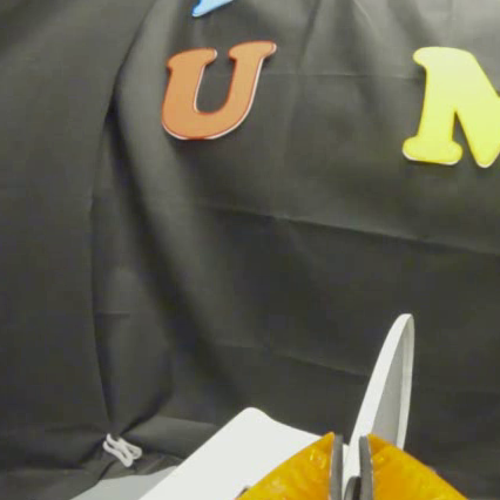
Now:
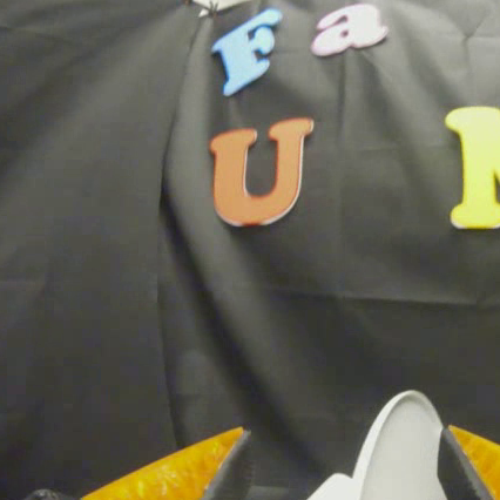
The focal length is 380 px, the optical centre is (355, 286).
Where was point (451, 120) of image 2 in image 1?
[419, 55]
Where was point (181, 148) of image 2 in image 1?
[138, 65]
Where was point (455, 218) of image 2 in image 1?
[407, 150]
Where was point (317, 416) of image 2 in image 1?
[243, 344]
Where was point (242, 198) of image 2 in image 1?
[190, 113]
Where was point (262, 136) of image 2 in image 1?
[221, 55]
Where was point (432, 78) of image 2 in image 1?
[409, 17]
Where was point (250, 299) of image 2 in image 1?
[184, 219]
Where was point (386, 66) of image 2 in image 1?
[364, 1]
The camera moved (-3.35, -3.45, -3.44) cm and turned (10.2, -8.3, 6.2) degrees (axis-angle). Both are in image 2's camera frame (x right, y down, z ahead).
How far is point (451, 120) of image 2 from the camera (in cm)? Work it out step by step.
Match in image 1: (419, 55)
Lens distortion: too large to triangulate
Estimated depth ≈ 82.5 cm
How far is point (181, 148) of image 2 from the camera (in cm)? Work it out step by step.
Match in image 1: (138, 65)
Lens distortion: too large to triangulate
Estimated depth ≈ 104.4 cm
